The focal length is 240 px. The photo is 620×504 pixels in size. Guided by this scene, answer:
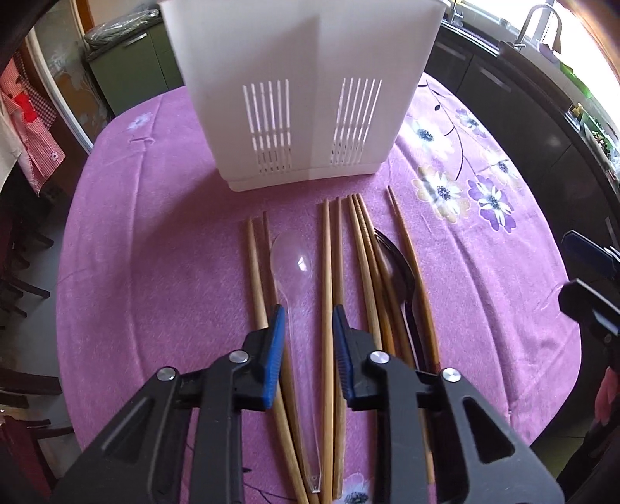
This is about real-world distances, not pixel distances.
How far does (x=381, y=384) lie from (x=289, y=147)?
0.146 meters

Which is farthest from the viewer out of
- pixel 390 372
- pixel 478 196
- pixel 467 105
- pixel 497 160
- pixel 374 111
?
pixel 467 105

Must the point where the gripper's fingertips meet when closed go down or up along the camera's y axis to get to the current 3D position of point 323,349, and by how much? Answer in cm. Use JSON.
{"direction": "down", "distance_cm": 2.6}

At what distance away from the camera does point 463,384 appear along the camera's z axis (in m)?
0.058

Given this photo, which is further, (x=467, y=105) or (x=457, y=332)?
(x=467, y=105)

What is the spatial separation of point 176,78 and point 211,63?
65.28 inches

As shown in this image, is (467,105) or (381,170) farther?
(467,105)

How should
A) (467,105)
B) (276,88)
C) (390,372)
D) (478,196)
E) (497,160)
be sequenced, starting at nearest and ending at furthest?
(390,372) → (276,88) → (478,196) → (497,160) → (467,105)

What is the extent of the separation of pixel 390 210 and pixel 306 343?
0.403ft

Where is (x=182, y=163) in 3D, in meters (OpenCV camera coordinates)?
(-0.124, -0.090, 0.201)

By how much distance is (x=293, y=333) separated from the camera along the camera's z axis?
0.147 meters

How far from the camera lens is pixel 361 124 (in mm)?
139

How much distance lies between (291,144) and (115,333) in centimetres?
19.9

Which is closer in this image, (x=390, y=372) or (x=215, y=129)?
(x=390, y=372)

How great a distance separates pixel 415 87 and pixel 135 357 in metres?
0.270

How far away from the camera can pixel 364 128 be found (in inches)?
5.63

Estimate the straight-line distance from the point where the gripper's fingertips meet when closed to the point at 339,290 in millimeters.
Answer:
36

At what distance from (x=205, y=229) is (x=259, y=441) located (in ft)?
0.524

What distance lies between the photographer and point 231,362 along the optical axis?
7.3 centimetres

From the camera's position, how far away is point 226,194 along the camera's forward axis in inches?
7.35

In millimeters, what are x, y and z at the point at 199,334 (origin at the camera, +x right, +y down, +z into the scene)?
(-73, 54, 144)

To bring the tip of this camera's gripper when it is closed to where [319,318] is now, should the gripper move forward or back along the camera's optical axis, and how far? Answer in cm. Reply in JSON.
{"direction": "forward", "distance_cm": 2.1}

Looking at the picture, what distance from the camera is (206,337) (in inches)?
5.64

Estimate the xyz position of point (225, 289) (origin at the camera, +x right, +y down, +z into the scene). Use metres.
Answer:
(-0.057, 0.024, 0.156)

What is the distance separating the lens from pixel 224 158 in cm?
14.7

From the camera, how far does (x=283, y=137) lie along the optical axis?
5.51 inches

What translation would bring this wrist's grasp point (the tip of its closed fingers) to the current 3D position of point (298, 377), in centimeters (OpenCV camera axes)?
(-0.6, 4.3, 0.6)
